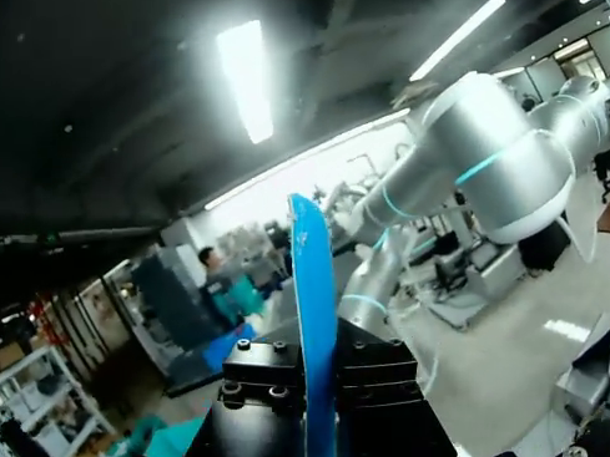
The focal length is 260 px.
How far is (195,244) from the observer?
5.300 metres

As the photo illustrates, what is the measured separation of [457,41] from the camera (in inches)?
94.61

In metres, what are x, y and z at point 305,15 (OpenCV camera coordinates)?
(-0.034, -2.112, 1.986)

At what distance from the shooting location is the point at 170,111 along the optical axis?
102.51 inches

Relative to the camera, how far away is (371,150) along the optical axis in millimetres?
5118

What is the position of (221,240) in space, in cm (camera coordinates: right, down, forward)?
(-175.1, 26.3, 533.8)

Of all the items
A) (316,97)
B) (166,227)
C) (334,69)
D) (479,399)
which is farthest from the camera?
(166,227)

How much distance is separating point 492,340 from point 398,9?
3289 mm

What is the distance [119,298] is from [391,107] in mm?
5955

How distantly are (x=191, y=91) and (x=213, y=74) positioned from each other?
32.5cm

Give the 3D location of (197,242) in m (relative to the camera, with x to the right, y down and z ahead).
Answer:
(-2.298, 0.297, 5.323)

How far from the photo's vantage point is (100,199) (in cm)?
330.2

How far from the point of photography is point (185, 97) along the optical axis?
2.522 m

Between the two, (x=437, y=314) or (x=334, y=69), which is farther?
(x=334, y=69)

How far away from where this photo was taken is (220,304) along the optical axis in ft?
6.033

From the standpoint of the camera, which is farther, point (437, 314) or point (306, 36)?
point (306, 36)

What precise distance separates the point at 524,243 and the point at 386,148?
397.3 centimetres

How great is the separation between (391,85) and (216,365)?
200.91 inches

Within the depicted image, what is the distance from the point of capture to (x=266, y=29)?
2.022 m

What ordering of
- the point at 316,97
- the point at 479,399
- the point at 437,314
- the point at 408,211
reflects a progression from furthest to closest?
the point at 316,97, the point at 437,314, the point at 479,399, the point at 408,211

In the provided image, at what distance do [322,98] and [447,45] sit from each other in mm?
2233

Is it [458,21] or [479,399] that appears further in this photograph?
[458,21]

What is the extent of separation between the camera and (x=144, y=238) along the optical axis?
16.477ft
